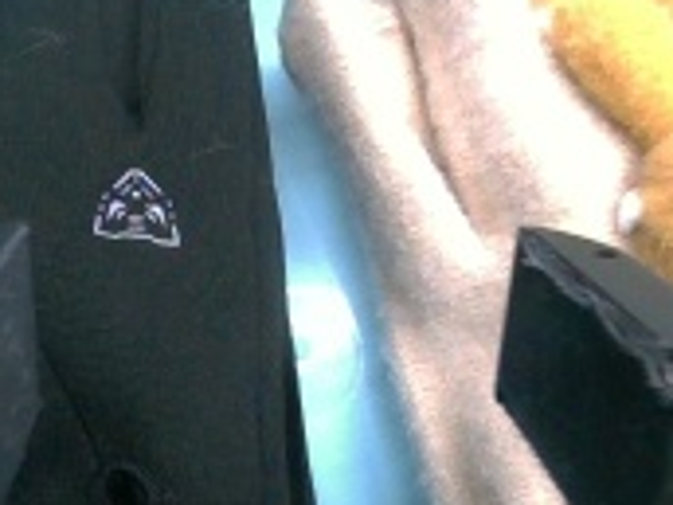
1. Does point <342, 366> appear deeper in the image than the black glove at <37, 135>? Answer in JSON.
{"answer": true}
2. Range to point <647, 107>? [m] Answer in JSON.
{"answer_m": 0.138}
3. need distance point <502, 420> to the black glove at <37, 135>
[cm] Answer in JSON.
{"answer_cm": 8.8}
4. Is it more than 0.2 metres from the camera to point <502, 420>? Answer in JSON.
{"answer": false}
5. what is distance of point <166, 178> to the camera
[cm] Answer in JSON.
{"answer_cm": 14.0}
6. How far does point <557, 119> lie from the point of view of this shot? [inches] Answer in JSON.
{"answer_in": 5.6}
